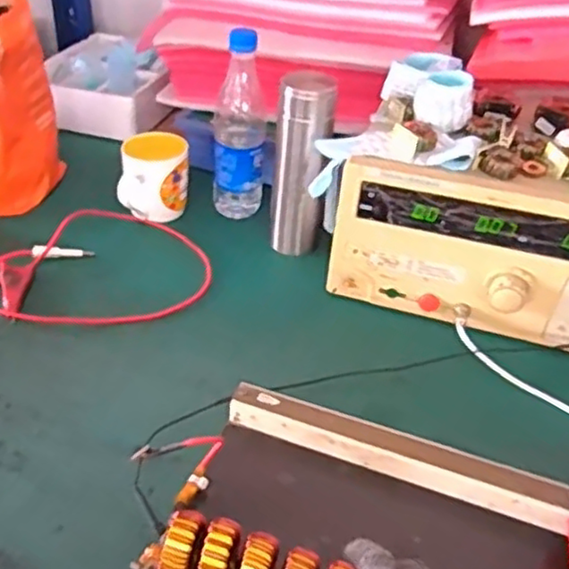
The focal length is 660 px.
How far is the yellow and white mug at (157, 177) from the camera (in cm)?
84.4
